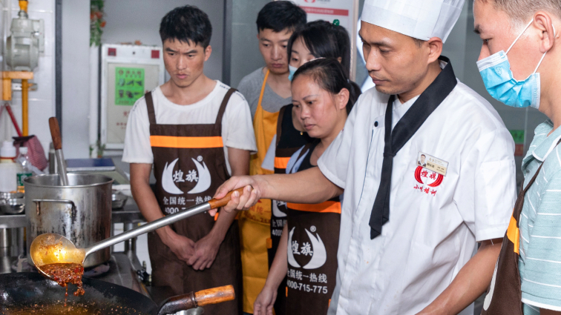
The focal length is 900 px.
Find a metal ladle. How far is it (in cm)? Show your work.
Position in the image: (76, 256)
Endpoints: (33, 259), (240, 193)
Span in the image = √((240 − 33)² + (259 − 193)²) = 217 px
Real span ≈ 51.2 cm
Depth = focal length × real span ÷ span in the image = 900 × 51.2 ÷ 217 = 212.4 cm
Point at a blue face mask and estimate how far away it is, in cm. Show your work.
Position in the image: (506, 80)
Endpoints: (493, 55), (534, 108)
Span in the image = √((534 − 493)² + (108 − 55)²) = 67 px
Real span ≈ 12.1 cm
Depth = focal length × real span ÷ span in the image = 900 × 12.1 ÷ 67 = 162.5 cm
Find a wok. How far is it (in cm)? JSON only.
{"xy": [55, 305], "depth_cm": 204.2}
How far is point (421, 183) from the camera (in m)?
2.069
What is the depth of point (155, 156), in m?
2.919
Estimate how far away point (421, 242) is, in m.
2.053
